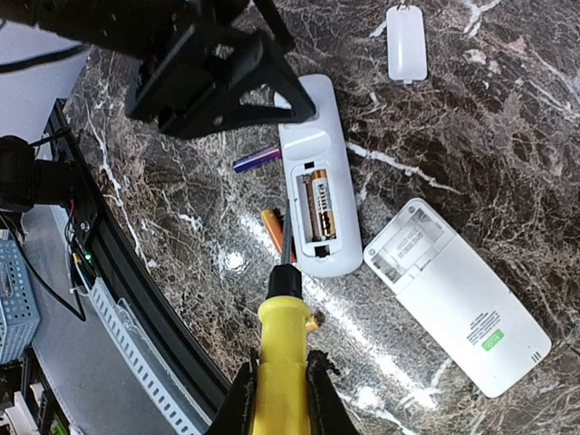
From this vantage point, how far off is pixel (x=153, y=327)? 302 mm.
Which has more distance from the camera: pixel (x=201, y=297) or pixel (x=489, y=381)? Pixel (x=201, y=297).
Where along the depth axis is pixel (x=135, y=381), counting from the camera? 316 mm.
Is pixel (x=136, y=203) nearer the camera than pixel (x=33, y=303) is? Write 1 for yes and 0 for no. 1
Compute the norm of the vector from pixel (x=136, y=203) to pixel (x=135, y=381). 218 mm.
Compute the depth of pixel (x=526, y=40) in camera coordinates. 146 mm.
